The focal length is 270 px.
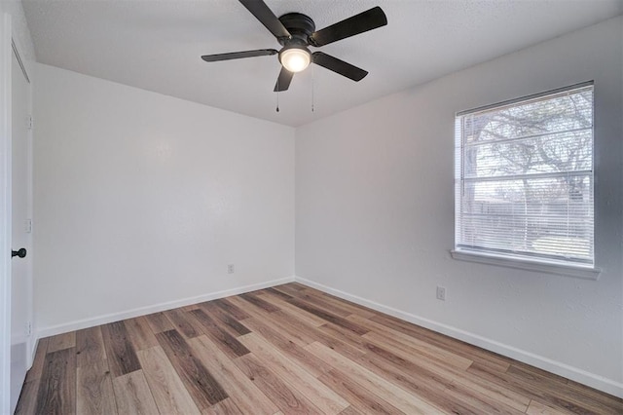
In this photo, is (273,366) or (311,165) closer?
(273,366)

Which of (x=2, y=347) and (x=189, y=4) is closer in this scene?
(x=2, y=347)

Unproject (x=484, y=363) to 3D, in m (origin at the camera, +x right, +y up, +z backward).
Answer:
(1.35, -1.22, -2.12)

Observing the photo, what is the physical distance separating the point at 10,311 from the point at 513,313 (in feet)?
10.9

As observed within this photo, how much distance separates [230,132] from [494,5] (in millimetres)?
2962

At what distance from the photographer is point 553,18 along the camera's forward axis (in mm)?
1799

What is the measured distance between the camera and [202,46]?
7.05 ft

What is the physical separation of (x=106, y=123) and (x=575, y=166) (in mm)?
4096

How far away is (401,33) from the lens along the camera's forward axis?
77.1 inches

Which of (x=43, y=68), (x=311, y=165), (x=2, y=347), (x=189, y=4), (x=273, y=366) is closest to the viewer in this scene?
(x=2, y=347)

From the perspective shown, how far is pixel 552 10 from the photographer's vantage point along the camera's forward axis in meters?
1.72

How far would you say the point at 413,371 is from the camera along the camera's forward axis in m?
2.02

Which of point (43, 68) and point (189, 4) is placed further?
point (43, 68)

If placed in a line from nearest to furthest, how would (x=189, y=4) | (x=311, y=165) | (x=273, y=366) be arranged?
(x=189, y=4) → (x=273, y=366) → (x=311, y=165)

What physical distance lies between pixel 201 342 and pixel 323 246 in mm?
1973

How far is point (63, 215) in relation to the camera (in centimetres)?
255

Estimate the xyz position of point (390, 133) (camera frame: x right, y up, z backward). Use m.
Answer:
(0.89, 0.82, -3.04)

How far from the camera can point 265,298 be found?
3537 millimetres

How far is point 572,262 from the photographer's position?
1.95 metres

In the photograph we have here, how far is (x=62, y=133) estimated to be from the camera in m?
2.54

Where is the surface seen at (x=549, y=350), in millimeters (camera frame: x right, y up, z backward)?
(1787, -1071, -2035)

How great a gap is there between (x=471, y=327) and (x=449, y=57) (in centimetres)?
236

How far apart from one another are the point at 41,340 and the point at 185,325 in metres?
1.17
